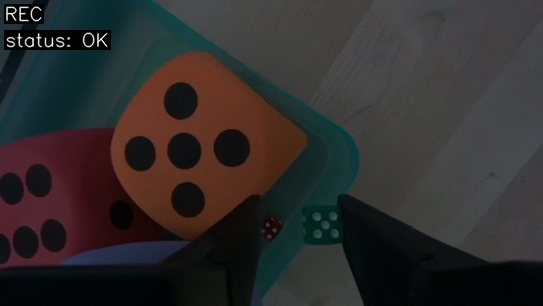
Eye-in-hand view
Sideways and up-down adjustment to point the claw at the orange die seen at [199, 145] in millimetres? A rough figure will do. left: 43 mm; up: 17 mm
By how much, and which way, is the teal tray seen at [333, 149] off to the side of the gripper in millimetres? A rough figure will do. right: 32 mm
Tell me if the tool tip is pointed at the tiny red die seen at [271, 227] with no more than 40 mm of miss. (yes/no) no
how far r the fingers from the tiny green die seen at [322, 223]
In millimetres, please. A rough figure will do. 13 mm
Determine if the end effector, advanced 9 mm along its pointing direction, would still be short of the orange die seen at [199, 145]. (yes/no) yes
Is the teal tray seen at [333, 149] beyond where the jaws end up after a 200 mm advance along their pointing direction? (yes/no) no
